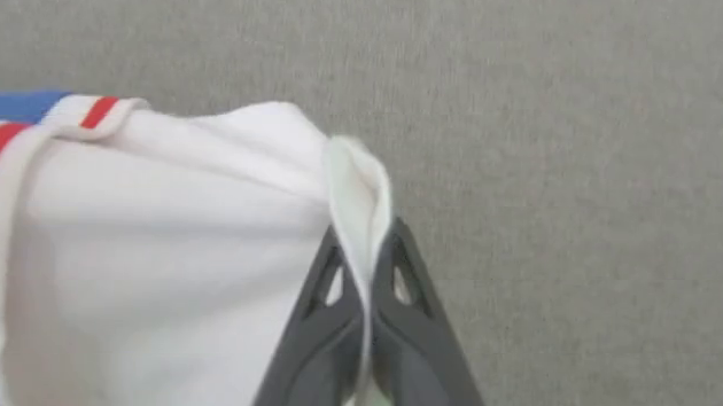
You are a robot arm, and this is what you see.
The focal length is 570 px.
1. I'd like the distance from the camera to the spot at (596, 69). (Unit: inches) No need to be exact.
11 inches
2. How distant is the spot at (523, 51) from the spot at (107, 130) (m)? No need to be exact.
0.22 meters
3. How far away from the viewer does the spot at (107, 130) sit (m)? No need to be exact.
0.14 meters
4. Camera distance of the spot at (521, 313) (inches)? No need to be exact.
9 inches
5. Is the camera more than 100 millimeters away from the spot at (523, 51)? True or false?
true
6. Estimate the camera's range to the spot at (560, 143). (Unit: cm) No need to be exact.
27 centimeters
